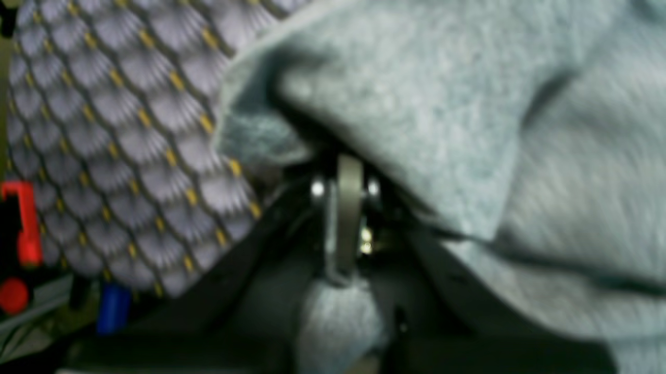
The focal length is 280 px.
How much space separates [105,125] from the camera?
12.6cm

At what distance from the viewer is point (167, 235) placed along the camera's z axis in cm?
12.9

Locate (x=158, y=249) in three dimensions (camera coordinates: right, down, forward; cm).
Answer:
(-8.4, 2.8, 13.2)

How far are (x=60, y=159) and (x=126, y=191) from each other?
4.1 cm

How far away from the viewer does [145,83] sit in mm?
117

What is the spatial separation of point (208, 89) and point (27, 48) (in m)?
0.099

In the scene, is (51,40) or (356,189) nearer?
(356,189)

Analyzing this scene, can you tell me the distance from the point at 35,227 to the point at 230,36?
0.494 feet

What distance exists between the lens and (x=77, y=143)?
132 mm

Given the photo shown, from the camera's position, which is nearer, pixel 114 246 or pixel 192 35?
pixel 192 35

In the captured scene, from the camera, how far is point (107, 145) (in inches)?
5.03

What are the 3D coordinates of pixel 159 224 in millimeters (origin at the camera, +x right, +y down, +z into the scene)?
(-82, 16, 129)

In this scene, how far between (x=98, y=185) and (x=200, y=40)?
3.41 inches

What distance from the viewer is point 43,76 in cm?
12.9

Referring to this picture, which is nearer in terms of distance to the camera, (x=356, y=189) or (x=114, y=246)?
(x=356, y=189)

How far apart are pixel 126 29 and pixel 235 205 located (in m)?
0.085

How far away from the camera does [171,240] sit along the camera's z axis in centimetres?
12.9

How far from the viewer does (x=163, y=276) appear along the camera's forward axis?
0.134 meters

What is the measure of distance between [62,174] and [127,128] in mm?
50

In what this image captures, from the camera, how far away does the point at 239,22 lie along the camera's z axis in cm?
10.4

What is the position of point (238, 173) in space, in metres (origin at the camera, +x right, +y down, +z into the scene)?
(-0.041, -0.007, 0.116)
